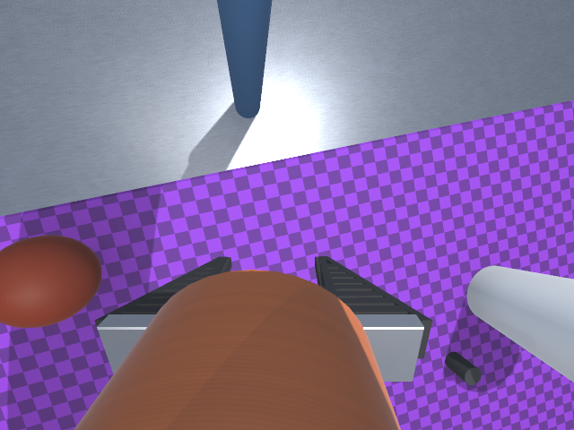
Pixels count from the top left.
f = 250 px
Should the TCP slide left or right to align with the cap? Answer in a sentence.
With respect to the fingers, the cap is located on the right.
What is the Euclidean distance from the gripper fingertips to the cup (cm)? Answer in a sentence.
The gap from the gripper tips to the cup is around 19.8 cm.
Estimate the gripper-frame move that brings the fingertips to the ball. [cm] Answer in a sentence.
In gripper coordinates, the offset from the fingertips to the ball is 12.8 cm to the left, 1.8 cm down and 0.7 cm forward.
